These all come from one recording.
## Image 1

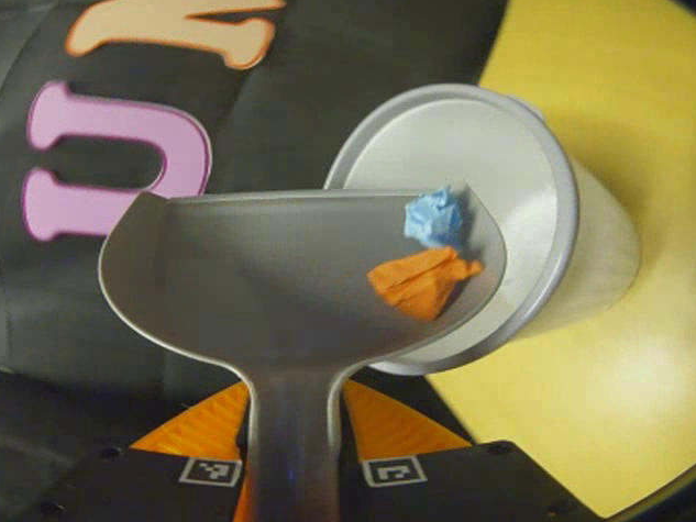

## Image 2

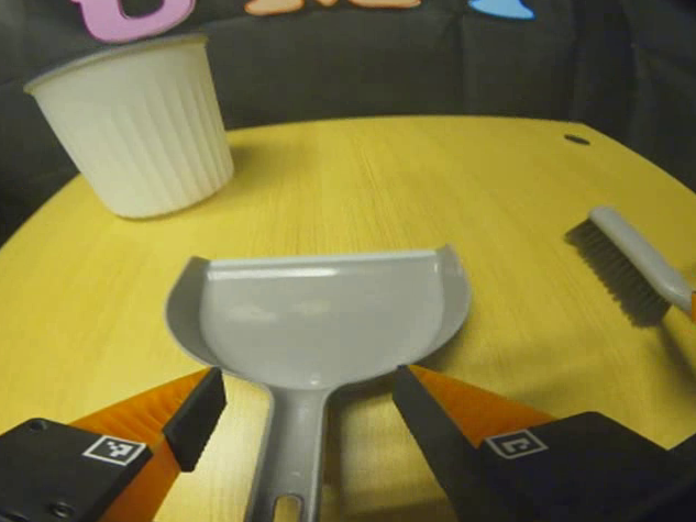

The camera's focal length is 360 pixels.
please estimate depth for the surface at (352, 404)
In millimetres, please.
177 millimeters

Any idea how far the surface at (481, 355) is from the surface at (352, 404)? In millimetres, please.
85 millimeters

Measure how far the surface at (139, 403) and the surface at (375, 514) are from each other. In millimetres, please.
123 millimeters

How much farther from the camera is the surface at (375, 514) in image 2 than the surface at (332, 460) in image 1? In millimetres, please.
39 millimeters

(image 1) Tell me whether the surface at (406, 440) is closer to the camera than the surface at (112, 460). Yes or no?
no

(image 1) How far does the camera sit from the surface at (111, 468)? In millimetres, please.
55 millimeters

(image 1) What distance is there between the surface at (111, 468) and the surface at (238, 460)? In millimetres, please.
33 millimeters

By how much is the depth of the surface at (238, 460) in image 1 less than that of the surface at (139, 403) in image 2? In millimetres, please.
29 millimeters

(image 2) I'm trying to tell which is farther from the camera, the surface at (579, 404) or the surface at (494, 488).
the surface at (579, 404)

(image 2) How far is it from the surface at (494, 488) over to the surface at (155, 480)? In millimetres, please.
90 millimeters

